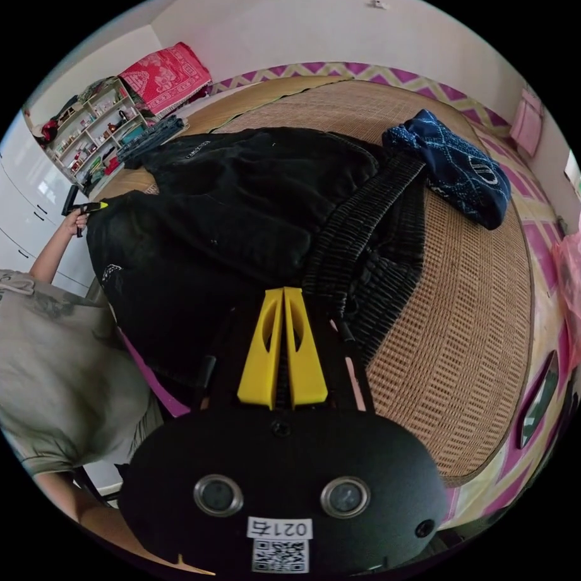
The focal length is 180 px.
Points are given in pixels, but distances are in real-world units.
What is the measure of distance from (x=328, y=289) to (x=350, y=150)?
0.328m

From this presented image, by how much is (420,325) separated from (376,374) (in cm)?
9.9

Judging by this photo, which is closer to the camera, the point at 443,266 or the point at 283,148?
the point at 443,266

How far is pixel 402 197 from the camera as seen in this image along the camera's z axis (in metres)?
0.276

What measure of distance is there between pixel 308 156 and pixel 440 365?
48.1 cm

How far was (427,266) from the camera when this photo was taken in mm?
250

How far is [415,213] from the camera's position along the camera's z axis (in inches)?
10.30

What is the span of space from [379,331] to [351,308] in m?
0.051

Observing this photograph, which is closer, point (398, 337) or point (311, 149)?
point (398, 337)

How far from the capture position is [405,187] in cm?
28.2

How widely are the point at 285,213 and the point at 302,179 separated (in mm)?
89

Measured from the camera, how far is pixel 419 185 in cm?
28.2

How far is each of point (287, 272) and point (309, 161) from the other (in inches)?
10.83

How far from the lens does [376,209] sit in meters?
0.253

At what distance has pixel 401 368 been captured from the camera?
20.8cm

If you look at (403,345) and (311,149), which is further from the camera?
(311,149)

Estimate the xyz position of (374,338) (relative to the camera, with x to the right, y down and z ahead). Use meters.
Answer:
(0.109, 0.062, 0.212)

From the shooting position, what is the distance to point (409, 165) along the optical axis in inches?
10.20

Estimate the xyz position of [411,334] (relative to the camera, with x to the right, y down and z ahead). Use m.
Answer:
(0.177, 0.063, 0.222)

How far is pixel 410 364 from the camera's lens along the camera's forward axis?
8.15 inches

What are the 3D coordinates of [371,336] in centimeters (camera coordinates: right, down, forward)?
(10.5, 5.9, 21.3)
